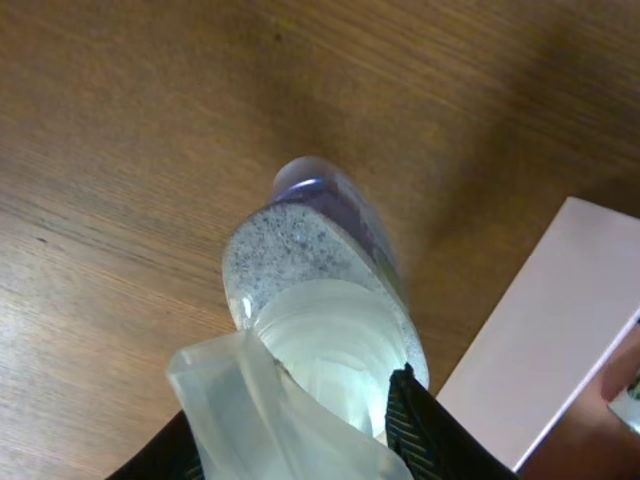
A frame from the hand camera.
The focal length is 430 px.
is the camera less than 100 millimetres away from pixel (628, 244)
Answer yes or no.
No
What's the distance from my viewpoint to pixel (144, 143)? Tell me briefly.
258 millimetres or so.
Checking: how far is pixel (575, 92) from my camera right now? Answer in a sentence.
I'd estimate 242 millimetres.
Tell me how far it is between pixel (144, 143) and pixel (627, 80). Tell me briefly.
About 279 millimetres apart.
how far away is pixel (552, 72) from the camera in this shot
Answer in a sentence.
I'd say 240 millimetres.
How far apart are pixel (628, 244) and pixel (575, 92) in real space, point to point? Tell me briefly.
Estimated: 97 millimetres.
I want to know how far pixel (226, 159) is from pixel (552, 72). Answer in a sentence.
The distance is about 192 millimetres.
